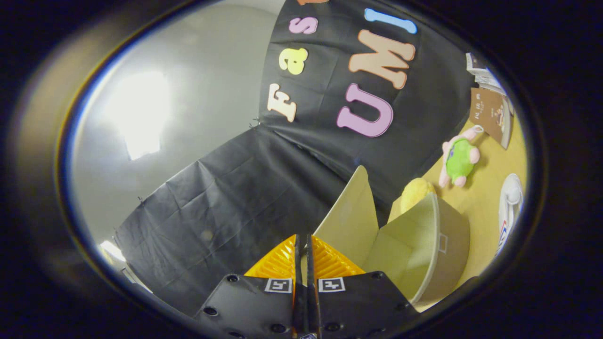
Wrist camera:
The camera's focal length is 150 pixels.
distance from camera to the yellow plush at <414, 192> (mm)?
443 millimeters.
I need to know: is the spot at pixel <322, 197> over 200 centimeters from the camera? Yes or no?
No
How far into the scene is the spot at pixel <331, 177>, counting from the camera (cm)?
Close to 106.4 centimeters.
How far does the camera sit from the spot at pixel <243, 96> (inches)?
49.3 inches.
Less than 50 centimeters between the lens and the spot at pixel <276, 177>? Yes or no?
No
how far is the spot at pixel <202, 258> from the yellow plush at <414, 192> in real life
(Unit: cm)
That's roughly 106.8 centimeters.
